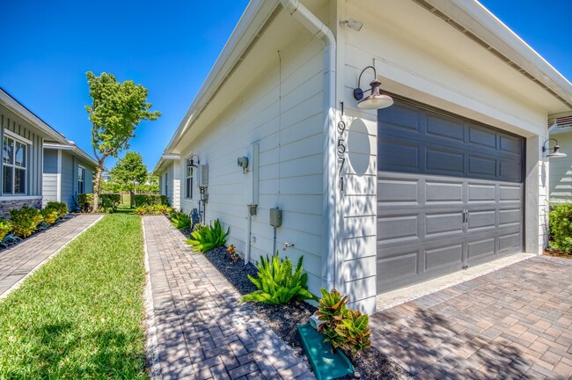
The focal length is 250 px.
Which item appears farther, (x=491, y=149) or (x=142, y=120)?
(x=142, y=120)

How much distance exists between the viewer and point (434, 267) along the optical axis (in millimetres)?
3729

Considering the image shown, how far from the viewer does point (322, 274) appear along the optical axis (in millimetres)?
2488

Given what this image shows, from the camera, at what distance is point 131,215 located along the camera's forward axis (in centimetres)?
1271

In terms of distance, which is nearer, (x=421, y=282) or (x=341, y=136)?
(x=341, y=136)

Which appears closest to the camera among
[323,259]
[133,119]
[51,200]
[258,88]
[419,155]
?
[323,259]

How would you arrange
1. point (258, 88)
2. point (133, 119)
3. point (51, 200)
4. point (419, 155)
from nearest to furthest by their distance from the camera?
point (419, 155)
point (258, 88)
point (51, 200)
point (133, 119)

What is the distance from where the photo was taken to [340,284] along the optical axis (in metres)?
2.47

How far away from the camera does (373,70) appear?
8.84 feet

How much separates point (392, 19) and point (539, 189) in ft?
17.6

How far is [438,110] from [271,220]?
299 cm

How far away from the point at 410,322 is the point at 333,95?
2.45 m

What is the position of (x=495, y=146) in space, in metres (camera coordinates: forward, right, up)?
(4.83, 4.10, 0.85)

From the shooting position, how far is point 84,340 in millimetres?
2123

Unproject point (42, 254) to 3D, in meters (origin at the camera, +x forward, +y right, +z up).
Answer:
(5.09, -5.00, -1.33)

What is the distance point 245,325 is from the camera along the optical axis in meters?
2.47

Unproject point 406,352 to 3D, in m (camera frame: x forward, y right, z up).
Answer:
(2.07, 1.01, -1.36)

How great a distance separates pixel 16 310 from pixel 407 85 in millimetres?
5086

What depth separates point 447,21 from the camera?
274 cm

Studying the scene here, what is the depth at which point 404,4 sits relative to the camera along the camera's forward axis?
253 cm

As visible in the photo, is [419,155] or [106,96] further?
[106,96]

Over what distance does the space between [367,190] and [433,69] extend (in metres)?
2.05

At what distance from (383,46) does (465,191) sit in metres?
2.92
